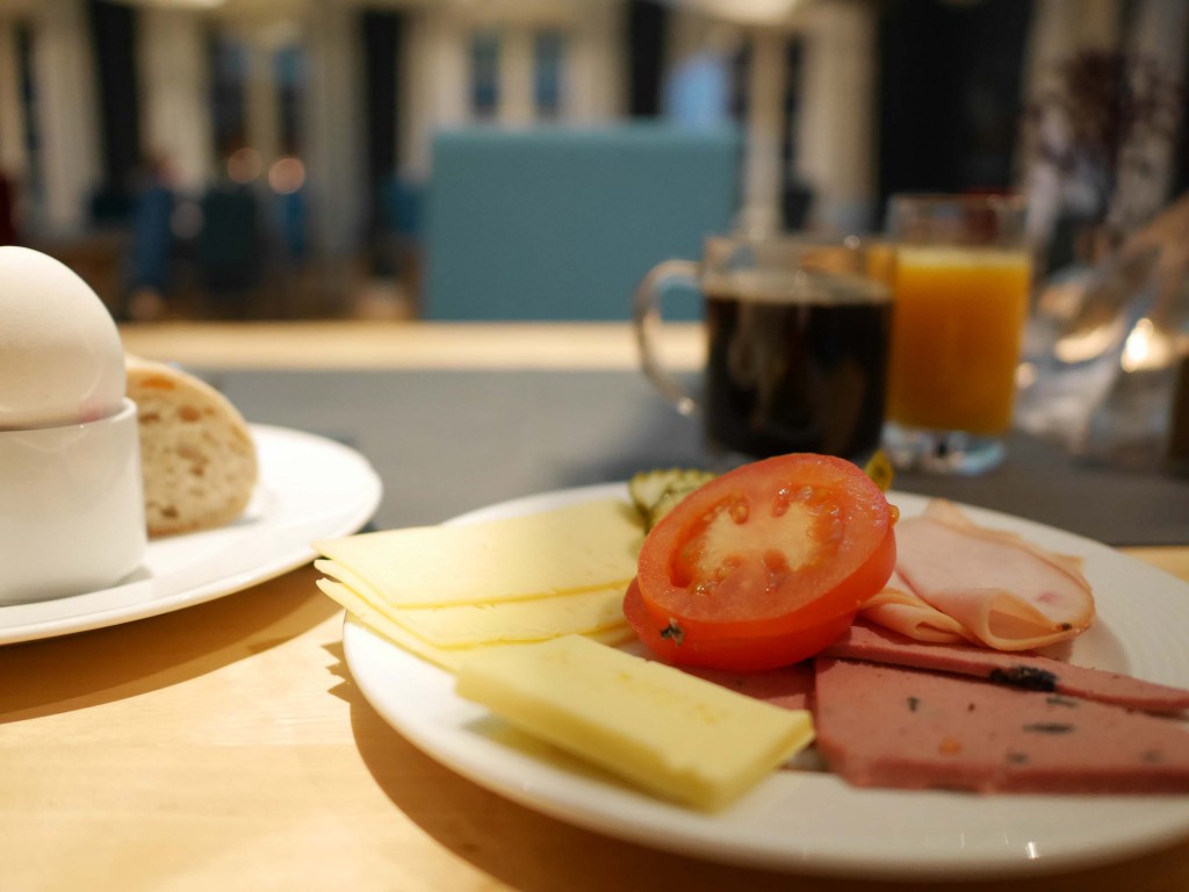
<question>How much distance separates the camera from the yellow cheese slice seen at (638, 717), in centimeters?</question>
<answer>27 centimeters</answer>
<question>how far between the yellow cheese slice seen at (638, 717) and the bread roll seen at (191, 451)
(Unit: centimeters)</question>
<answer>21 centimeters</answer>
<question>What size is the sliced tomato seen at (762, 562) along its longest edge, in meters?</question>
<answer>0.07 meters</answer>
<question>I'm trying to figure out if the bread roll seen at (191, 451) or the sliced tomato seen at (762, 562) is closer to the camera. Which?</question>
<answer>The sliced tomato</answer>
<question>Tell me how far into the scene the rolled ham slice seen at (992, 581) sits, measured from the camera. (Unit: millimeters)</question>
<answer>349 millimeters</answer>
